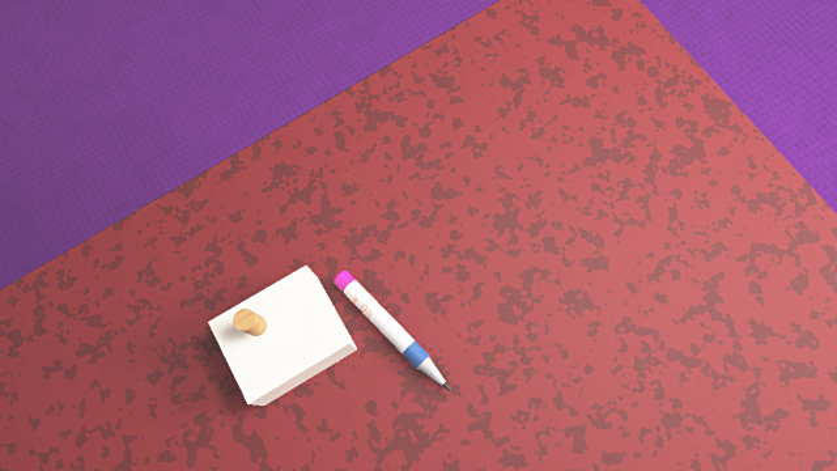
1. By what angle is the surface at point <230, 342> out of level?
about 0°
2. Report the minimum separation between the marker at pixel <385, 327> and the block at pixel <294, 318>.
about 0.01m
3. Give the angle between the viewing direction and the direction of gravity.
about 18°
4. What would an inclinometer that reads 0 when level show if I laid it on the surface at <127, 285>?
about 0°
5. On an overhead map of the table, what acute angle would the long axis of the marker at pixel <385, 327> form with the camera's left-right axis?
about 46°
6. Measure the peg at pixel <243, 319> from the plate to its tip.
about 0.03m
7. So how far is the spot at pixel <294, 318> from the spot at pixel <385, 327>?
about 0.07m
